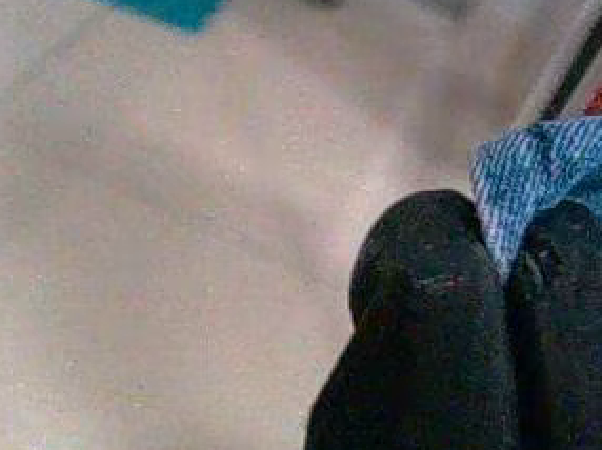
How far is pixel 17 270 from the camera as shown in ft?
3.178

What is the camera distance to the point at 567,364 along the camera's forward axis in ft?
0.213

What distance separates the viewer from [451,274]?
0.071 meters

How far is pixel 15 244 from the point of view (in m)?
0.986

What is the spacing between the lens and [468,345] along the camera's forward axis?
0.065 m

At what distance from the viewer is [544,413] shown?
64 millimetres

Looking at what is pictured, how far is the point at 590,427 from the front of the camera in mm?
61

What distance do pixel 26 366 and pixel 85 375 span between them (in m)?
0.056

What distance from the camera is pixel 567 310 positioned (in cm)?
6.8

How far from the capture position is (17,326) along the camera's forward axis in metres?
0.929

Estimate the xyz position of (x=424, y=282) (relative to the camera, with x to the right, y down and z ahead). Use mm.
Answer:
(10, 5, 70)

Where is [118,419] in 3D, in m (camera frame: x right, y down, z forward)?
(-0.176, 0.191, 0.894)

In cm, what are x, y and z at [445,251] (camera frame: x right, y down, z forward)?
(1.3, 0.2, 7.6)
